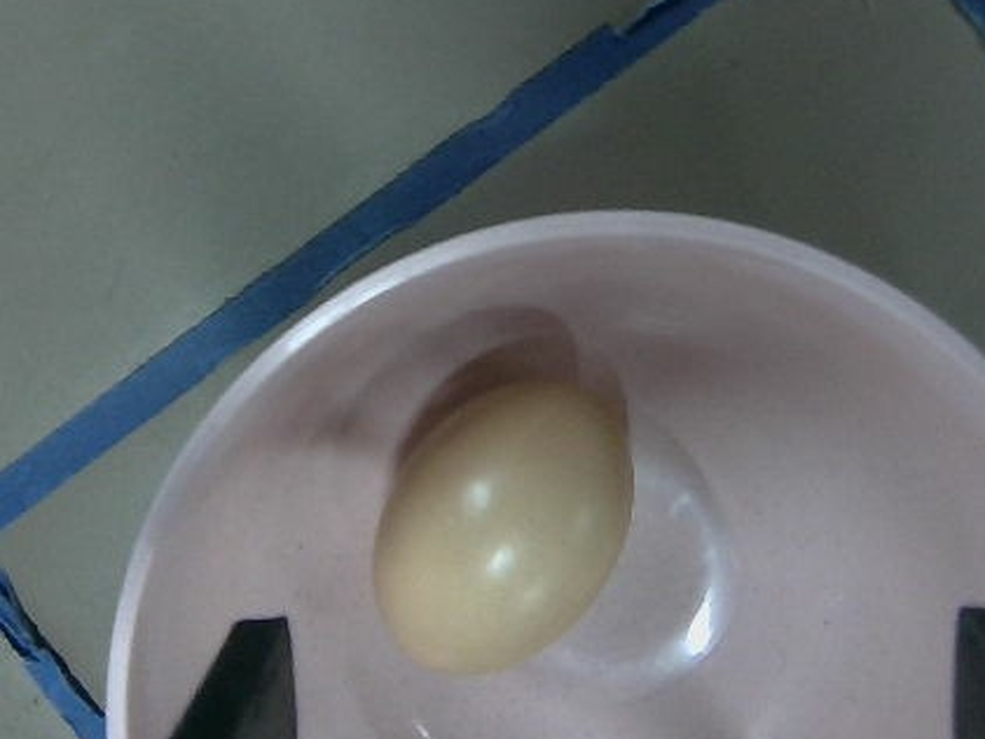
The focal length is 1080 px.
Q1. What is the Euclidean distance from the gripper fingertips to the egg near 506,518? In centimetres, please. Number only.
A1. 3.6

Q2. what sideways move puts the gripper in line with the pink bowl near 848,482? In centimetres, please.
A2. 4.7 right

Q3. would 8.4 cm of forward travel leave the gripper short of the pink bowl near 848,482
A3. no

